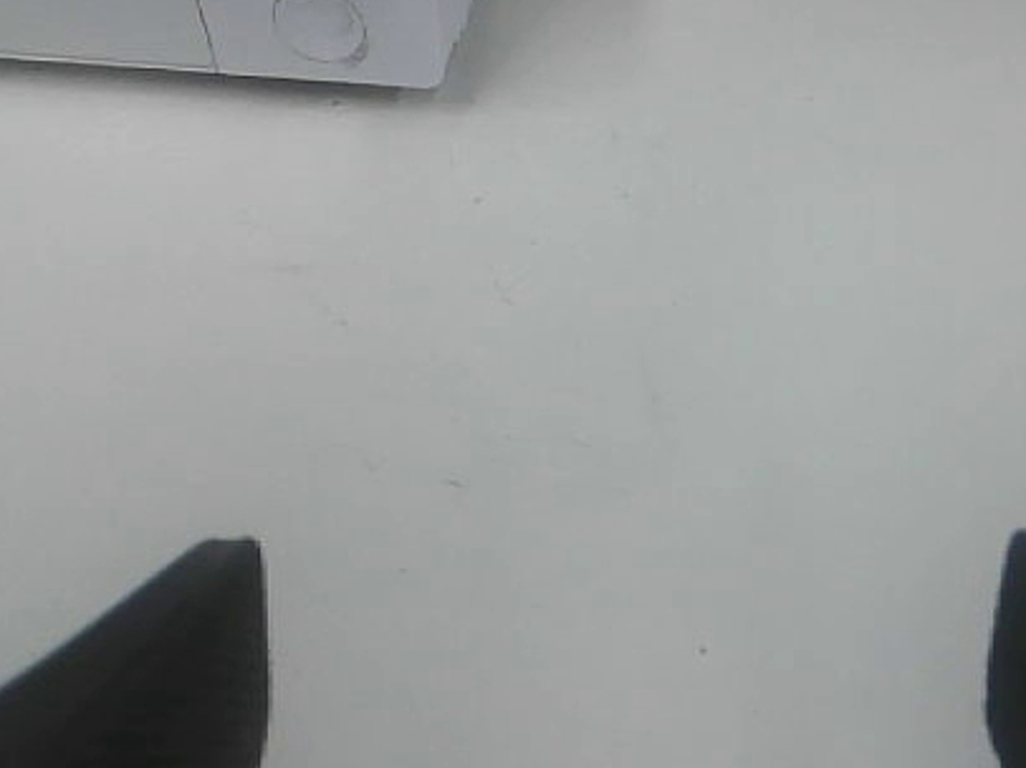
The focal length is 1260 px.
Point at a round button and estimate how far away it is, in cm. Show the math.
Position in the image: (319, 24)
Endpoints: (276, 25), (362, 25)
Size in the image = 362 - 276 = 86 px
Actual size: about 3.5 cm
Depth = focal length * actual size / size in the image = 1260 * 3.5 / 86 = 51.3 cm
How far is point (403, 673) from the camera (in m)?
0.373
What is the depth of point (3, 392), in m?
0.435
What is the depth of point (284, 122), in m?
0.530
